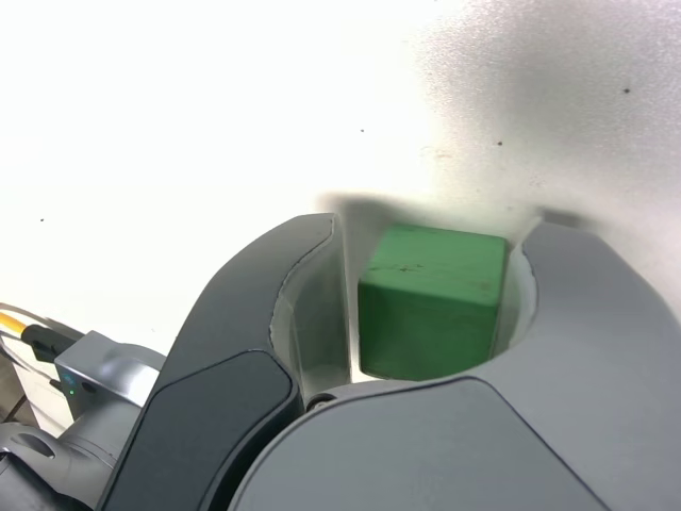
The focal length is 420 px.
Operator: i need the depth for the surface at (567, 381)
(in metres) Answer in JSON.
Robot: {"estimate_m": 0.062}
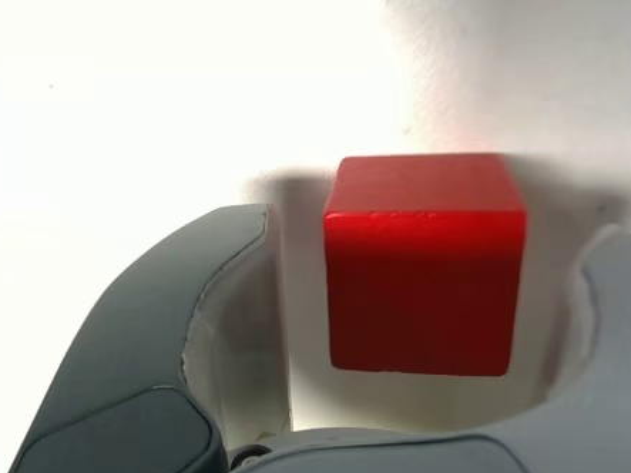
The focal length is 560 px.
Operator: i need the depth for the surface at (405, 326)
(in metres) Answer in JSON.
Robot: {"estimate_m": 0.124}
